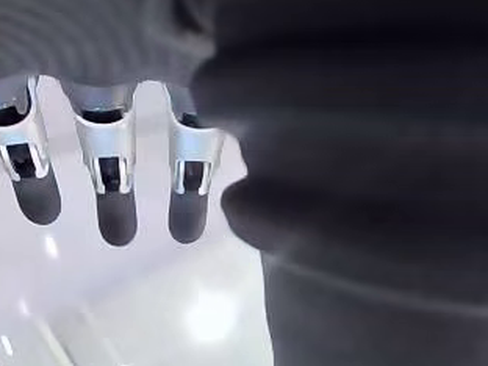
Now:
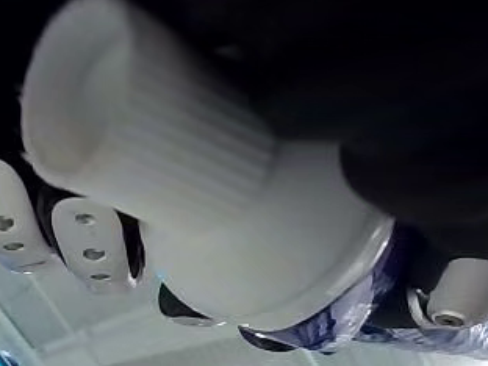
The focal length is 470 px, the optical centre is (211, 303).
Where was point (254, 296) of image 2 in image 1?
moved
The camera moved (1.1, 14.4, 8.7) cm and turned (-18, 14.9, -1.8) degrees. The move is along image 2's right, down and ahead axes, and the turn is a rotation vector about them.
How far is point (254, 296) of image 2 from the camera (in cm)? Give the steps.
Match in image 1: it moved, so can't triangulate
Depth ≈ 8.8 cm
